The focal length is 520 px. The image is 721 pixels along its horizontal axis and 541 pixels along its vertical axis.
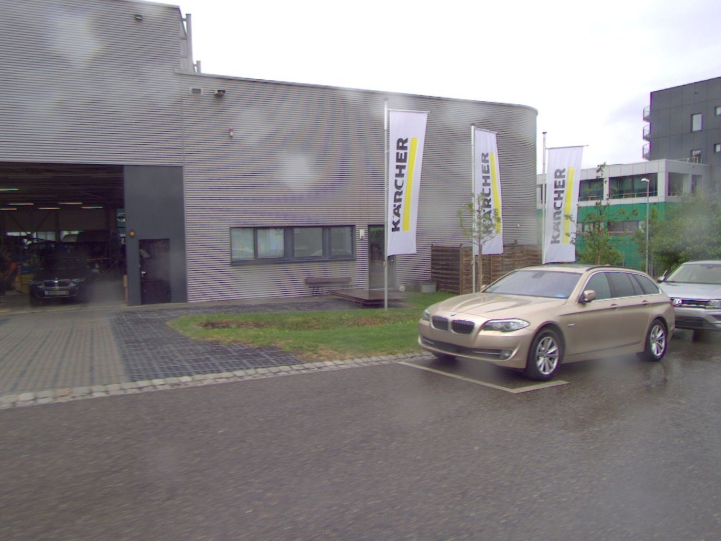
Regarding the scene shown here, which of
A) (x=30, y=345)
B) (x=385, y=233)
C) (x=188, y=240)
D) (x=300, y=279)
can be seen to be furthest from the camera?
(x=300, y=279)

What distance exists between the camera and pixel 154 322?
10.8 meters

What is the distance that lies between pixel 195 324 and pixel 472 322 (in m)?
5.83

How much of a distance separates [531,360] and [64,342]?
7.14m

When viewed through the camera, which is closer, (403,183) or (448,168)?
(403,183)

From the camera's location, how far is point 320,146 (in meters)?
19.4

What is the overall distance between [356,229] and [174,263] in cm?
710

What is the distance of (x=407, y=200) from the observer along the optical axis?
1536 centimetres

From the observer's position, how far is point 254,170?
717 inches

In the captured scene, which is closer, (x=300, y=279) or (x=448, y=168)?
(x=300, y=279)

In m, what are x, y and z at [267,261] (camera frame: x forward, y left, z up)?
(18.70, 3.42, 0.31)

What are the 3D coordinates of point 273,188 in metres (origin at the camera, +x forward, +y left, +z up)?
(18.58, 3.20, 2.88)

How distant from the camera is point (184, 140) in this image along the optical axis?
55.7 ft

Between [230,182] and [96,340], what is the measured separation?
34.1 feet

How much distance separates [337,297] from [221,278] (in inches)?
164

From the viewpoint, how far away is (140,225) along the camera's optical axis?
16.5 m

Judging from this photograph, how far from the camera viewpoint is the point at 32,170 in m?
18.3

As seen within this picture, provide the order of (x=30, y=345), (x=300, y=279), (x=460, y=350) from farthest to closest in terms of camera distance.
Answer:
(x=300, y=279) → (x=30, y=345) → (x=460, y=350)

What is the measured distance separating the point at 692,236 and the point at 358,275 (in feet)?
38.3

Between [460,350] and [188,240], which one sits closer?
[460,350]

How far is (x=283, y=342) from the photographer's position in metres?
8.04

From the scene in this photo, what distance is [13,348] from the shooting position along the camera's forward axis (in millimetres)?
7491

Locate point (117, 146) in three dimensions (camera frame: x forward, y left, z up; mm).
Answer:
(15944, 7874, 3867)
